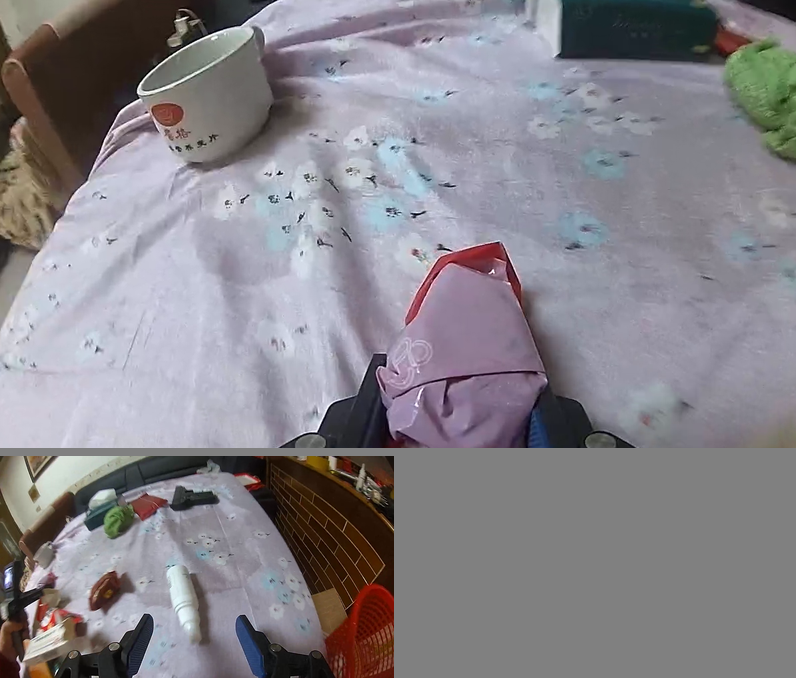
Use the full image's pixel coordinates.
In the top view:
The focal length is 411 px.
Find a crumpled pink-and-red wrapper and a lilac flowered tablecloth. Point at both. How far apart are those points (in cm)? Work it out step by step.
Crumpled pink-and-red wrapper: pixel (469, 383), depth: about 9.3 cm
Lilac flowered tablecloth: pixel (259, 283), depth: about 16.2 cm
Difference across the image: about 9.0 cm
Depth difference = 16.2 - 9.3 = 6.9 cm
Distance = sqrt(difference across the image^2 + depth difference^2) = sqrt(9.0^2 + 6.9^2) = 11.3 cm
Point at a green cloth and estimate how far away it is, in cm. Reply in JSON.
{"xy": [782, 100], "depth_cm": 18.3}
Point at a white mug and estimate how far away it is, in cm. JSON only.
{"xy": [209, 96], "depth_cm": 19.0}
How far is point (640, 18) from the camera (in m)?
0.240
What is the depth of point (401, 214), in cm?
18.2
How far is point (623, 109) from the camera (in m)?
0.228
